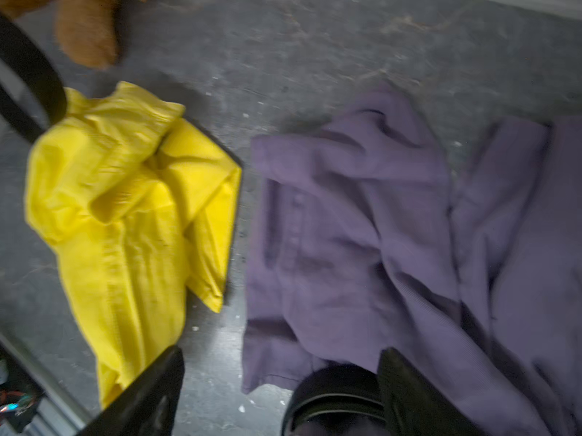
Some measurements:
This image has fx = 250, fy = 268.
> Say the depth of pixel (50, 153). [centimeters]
26.8
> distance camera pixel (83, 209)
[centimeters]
28.3
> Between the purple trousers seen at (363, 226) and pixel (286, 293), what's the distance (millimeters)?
115
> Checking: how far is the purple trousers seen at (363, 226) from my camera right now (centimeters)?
26.9
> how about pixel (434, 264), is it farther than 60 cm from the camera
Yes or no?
No
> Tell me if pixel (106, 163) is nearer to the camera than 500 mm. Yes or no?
Yes
